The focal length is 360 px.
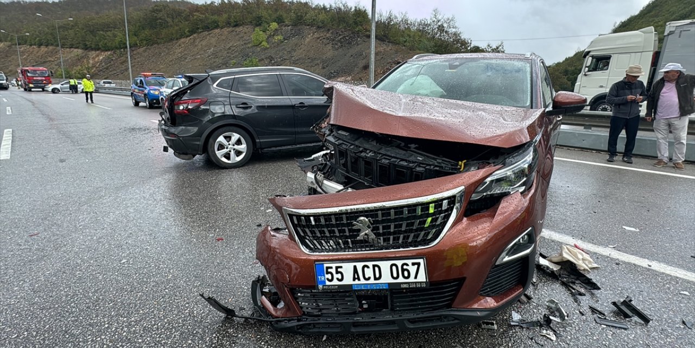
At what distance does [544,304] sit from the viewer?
232cm

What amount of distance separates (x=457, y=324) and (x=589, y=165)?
20.5 feet

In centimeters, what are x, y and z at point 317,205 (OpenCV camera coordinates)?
(-14, 15, 176)

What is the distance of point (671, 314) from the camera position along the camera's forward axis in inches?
89.3

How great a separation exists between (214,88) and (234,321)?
4600 mm

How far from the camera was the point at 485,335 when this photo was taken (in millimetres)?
2043

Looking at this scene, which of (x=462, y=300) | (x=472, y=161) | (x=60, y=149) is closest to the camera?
(x=462, y=300)

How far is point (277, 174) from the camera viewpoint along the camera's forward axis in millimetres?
5645

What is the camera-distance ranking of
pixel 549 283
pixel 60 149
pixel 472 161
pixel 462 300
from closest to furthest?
pixel 462 300 → pixel 472 161 → pixel 549 283 → pixel 60 149

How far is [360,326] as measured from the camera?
166 centimetres

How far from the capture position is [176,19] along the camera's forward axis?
2186 inches

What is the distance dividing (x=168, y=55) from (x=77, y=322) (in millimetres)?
54574

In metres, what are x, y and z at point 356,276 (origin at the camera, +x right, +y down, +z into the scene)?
(0.04, 0.47, 1.65)

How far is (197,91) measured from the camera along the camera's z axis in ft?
19.1

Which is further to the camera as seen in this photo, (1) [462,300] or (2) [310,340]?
(2) [310,340]

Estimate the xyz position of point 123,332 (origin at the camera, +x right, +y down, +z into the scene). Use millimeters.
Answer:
(-1305, 922, 2117)

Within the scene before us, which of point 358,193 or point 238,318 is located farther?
point 238,318

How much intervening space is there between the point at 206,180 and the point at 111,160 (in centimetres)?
257

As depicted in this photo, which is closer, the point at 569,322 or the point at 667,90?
the point at 569,322

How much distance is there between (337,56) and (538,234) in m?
31.8

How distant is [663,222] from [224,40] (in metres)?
47.8

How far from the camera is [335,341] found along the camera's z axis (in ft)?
6.65

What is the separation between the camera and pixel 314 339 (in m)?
2.05
